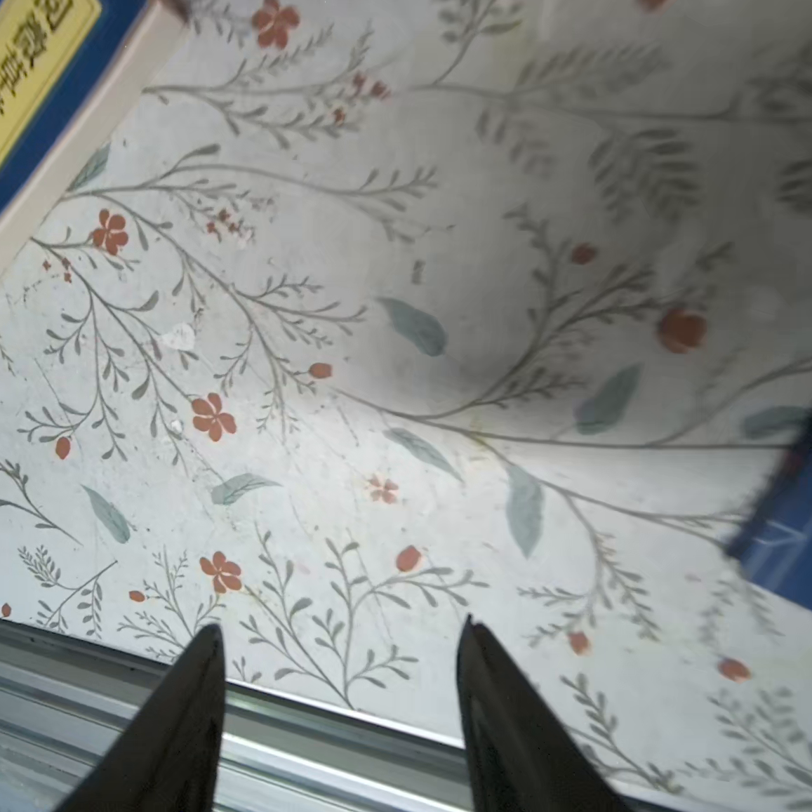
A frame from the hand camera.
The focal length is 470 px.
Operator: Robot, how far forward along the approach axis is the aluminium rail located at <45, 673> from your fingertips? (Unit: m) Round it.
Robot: 0.09
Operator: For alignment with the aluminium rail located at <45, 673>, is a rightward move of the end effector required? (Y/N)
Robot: N
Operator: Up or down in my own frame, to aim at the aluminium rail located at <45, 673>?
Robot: down
